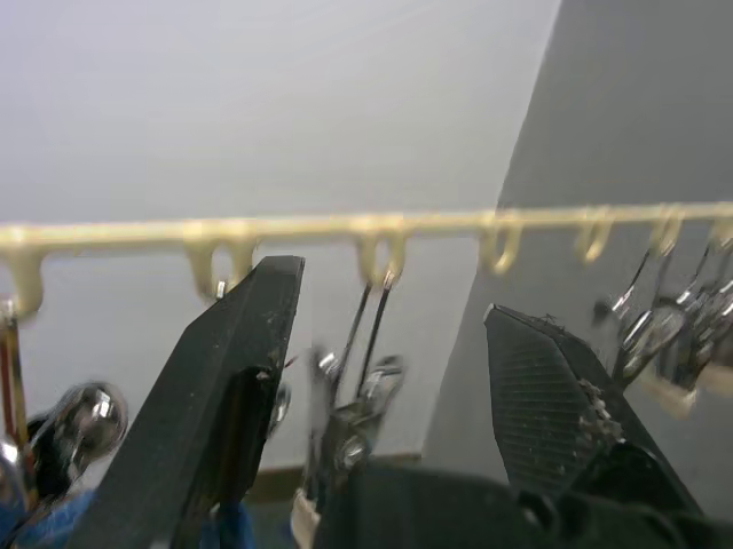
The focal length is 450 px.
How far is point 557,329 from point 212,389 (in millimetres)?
66

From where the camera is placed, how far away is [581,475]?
6.5cm

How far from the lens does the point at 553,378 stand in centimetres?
7.8

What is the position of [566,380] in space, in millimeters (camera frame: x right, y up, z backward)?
(33, -18, -75)

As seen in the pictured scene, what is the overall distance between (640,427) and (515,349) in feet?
0.094

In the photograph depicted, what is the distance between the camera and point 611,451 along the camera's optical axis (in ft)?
0.207

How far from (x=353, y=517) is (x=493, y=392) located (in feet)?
0.196

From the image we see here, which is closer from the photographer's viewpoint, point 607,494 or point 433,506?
point 433,506

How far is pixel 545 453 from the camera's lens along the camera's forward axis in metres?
0.073

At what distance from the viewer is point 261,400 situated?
6.7 centimetres

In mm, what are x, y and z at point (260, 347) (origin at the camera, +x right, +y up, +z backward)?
(-16, -11, -68)

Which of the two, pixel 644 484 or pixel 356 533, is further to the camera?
pixel 644 484

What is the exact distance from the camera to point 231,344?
0.067 metres

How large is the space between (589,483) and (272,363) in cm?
4.9

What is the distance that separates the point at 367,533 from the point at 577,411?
44 mm

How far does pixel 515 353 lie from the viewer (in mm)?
91

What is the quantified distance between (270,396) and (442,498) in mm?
33

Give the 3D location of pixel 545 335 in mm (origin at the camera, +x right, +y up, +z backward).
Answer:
(34, -12, -85)

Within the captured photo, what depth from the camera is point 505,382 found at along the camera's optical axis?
3.59 inches

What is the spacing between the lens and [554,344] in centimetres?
8.2
